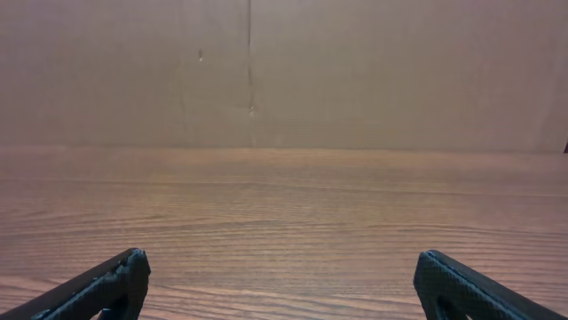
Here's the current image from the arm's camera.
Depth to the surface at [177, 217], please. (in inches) About 16.6 inches.
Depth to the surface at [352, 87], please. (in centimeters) About 58.8 centimeters.
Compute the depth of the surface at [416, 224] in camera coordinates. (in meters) About 0.399 meters.
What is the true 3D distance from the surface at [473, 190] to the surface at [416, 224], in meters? About 0.155 meters.
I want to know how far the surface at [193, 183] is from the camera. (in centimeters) About 50.7 centimeters.
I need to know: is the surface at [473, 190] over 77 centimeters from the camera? No.
